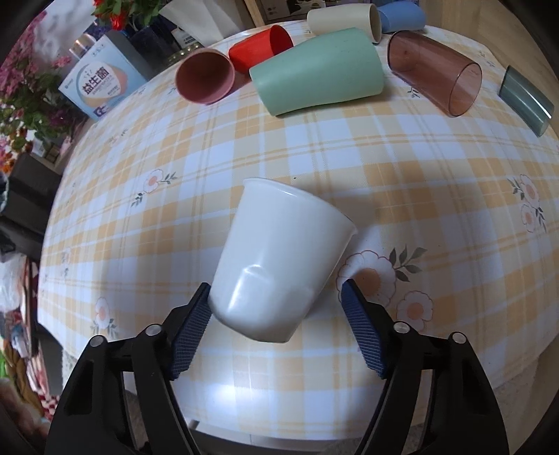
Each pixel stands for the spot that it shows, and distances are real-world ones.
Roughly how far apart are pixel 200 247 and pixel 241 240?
8.1 cm

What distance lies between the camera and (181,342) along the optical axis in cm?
7.2

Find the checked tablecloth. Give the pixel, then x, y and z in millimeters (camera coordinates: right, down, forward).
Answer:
(401, 168), at (95, -49, 138)

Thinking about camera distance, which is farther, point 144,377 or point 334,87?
point 334,87

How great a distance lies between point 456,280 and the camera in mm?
104

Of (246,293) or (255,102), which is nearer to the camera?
(246,293)

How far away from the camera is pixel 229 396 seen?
0.12 m

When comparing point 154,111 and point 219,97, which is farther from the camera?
point 154,111

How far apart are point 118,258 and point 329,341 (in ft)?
0.71

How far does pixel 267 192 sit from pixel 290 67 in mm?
124

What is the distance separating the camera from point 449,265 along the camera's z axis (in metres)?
0.11

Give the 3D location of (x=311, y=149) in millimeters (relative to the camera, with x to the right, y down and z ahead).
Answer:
(29, -67, 163)

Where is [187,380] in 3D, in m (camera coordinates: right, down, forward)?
(-0.069, 0.115, 0.129)

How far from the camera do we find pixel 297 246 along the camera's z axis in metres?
0.09

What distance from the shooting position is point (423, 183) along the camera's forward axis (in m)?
0.13

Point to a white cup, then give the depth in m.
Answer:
[279,259], 0.087 m

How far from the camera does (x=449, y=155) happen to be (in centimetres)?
12.9

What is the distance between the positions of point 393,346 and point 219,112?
25.7cm

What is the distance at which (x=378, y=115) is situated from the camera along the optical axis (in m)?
0.16
